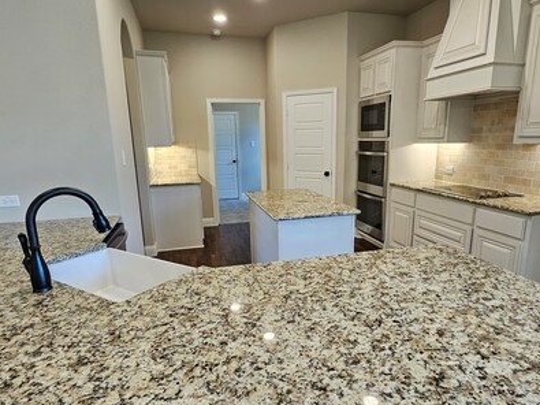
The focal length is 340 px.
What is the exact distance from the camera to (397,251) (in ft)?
4.43

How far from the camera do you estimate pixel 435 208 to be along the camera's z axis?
3.04 metres

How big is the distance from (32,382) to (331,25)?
4602 millimetres

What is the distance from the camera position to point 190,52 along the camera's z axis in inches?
203

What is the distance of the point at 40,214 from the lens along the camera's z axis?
93.3 inches

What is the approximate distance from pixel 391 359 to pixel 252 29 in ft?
16.5

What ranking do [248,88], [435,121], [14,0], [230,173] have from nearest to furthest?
[14,0], [435,121], [248,88], [230,173]

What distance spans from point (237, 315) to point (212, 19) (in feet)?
14.8

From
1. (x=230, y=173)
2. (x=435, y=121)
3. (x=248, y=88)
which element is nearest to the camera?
(x=435, y=121)

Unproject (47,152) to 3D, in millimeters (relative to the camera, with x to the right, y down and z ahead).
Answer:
(-1447, -318, 2386)

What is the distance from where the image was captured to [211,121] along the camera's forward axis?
17.5 ft

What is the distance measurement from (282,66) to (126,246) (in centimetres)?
319

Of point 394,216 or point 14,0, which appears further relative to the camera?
point 394,216

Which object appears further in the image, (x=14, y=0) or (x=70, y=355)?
(x=14, y=0)

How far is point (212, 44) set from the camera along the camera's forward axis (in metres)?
5.21

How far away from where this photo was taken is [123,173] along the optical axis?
110 inches

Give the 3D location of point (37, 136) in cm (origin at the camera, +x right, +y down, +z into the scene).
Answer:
(-149, -42, 236)

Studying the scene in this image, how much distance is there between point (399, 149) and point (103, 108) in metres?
2.93

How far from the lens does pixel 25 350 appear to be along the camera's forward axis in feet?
2.65

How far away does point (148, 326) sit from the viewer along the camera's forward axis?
2.83ft

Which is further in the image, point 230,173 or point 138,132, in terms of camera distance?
point 230,173

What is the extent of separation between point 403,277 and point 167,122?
3.70 m

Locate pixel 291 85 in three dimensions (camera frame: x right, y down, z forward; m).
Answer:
(0.32, -1.56, 4.67)
